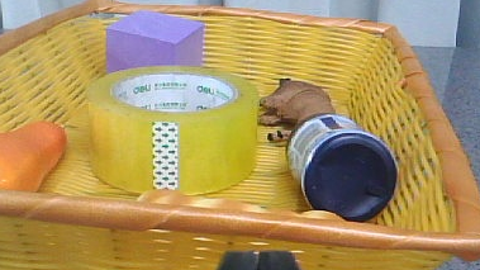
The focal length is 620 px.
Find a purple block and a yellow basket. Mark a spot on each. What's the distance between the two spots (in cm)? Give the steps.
Purple block: pixel (153, 42), depth ~ 47.7 cm
Yellow basket: pixel (388, 60), depth ~ 50.1 cm
Gap in the image plane ~ 18.5 cm
Depth gap = 50.1 - 47.7 = 2.4 cm
Total distance = sqrt(gap in the image plane**2 + depth gap**2) = sqrt(18.5**2 + 2.4**2) = 18.7 cm
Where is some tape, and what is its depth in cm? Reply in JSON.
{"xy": [174, 127], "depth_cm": 35.3}
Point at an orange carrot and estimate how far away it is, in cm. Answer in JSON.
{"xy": [14, 154], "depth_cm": 33.3}
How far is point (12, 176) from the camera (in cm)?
31.8
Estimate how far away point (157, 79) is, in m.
0.44
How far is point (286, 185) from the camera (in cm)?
39.7
